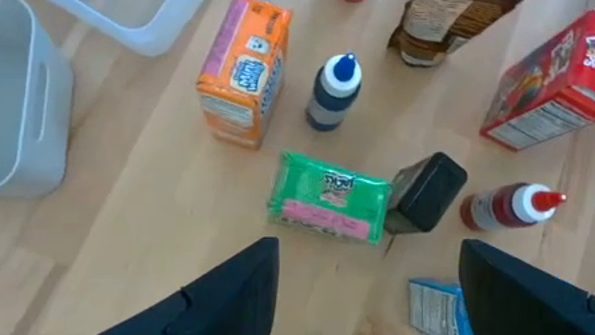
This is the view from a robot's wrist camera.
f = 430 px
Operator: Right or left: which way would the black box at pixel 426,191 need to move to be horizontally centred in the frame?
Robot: Left.
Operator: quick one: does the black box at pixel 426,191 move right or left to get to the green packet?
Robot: Left.
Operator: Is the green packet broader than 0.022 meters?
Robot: Yes.
